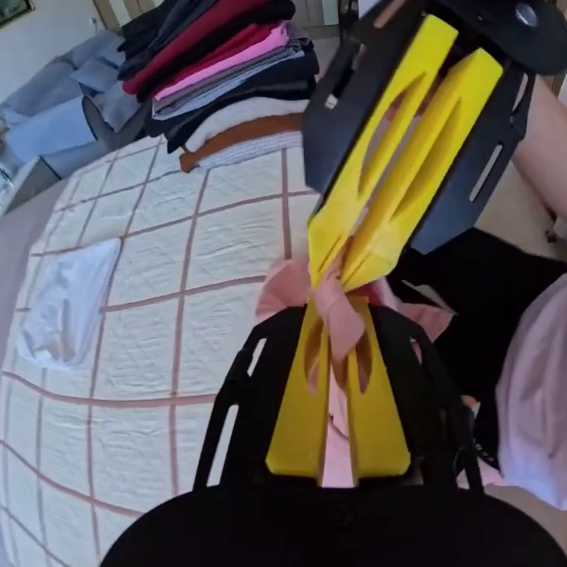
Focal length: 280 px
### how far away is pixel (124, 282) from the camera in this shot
25.5 in.

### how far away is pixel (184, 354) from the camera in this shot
20.2 in.

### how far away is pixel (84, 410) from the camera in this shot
19.9 in.

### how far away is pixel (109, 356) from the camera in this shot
21.9 in.

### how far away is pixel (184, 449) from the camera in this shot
16.6 in.

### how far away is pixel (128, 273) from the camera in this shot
25.9 in.

